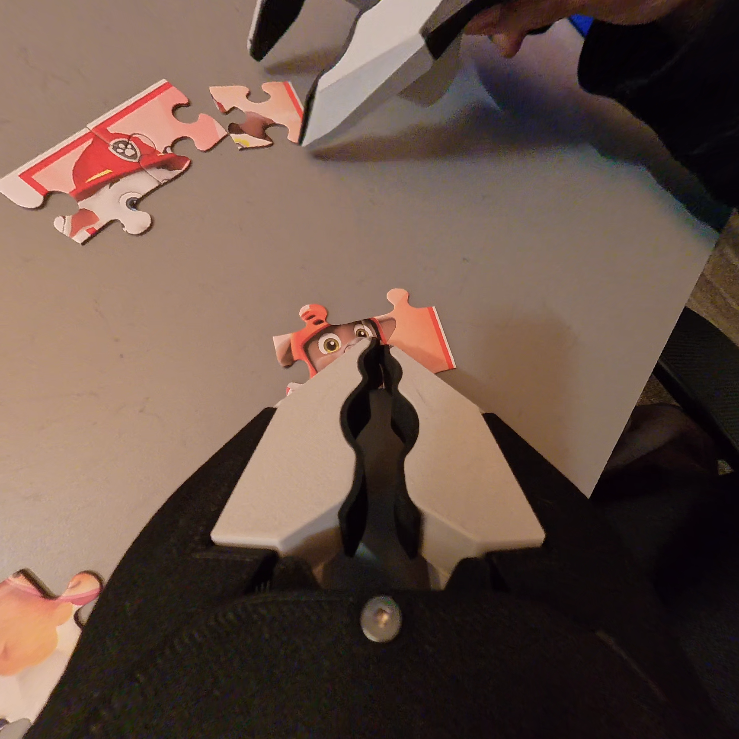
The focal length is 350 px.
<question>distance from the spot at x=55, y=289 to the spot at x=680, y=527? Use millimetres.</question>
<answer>308 mm</answer>
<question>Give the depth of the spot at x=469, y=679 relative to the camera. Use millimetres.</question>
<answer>43 mm</answer>
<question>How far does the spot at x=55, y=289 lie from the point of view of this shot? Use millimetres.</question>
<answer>129 mm</answer>
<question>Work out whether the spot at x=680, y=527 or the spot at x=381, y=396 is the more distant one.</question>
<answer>the spot at x=680, y=527</answer>
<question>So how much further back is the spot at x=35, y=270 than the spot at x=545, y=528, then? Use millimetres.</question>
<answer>65 mm</answer>
